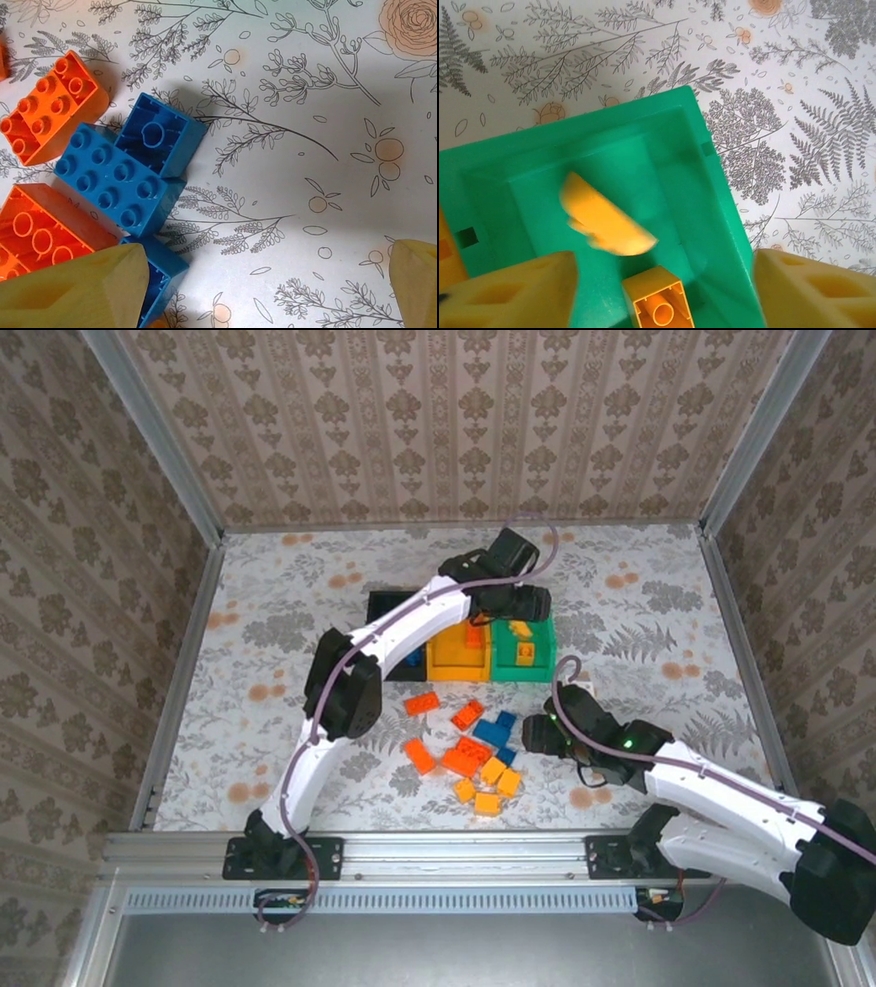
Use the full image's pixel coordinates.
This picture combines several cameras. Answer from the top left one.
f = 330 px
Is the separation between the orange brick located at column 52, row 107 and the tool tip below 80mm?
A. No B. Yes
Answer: A.
